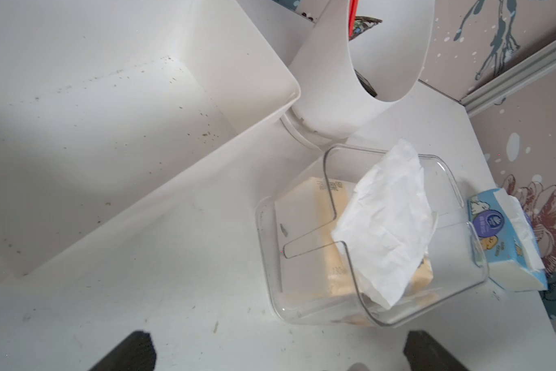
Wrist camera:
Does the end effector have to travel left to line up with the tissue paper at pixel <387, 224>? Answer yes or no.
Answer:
no
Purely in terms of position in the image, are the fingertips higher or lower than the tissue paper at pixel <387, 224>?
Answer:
lower
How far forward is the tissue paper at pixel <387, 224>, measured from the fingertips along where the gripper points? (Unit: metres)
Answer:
0.105
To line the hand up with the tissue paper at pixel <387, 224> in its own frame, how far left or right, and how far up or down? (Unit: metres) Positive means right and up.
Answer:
0.078, -0.025
